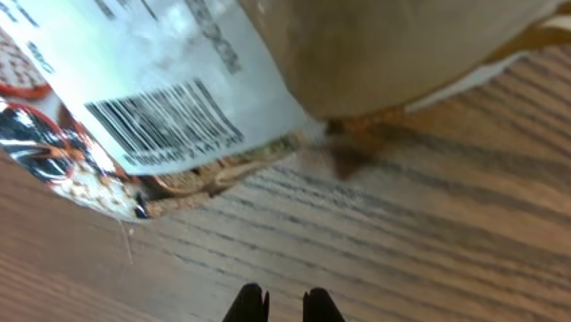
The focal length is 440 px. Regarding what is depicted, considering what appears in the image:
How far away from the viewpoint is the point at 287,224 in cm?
12.5

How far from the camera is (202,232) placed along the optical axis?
0.436 feet

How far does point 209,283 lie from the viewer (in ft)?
0.475

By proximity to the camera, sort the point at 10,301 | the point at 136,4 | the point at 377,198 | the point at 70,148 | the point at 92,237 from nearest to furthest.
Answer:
the point at 136,4 → the point at 70,148 → the point at 377,198 → the point at 92,237 → the point at 10,301

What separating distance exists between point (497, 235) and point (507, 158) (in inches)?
0.93

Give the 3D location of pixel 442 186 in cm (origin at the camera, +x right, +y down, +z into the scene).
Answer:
(3.9, 0.6, 10.8)

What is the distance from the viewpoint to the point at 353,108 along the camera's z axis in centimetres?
6.7

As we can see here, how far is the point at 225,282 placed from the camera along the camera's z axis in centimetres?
14.3

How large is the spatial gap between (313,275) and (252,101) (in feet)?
0.279

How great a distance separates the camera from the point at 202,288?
14.7 centimetres

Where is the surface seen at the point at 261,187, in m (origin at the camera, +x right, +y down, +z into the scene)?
(-0.006, 0.007, 0.119)

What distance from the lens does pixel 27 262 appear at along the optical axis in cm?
15.8

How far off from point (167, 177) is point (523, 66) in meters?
0.075

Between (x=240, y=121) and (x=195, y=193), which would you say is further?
(x=195, y=193)

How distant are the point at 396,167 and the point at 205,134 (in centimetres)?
5.7

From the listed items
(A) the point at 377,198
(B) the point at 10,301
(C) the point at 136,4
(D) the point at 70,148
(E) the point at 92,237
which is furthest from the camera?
(B) the point at 10,301

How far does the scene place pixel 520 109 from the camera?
0.094 metres

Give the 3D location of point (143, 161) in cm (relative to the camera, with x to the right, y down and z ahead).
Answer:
(-2.5, 0.0, 7.8)

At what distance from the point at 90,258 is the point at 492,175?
0.128 m

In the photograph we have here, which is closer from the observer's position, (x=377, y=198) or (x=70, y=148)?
(x=70, y=148)

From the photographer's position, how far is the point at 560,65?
87 millimetres

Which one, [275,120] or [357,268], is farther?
[357,268]

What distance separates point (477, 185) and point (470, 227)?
0.013 m
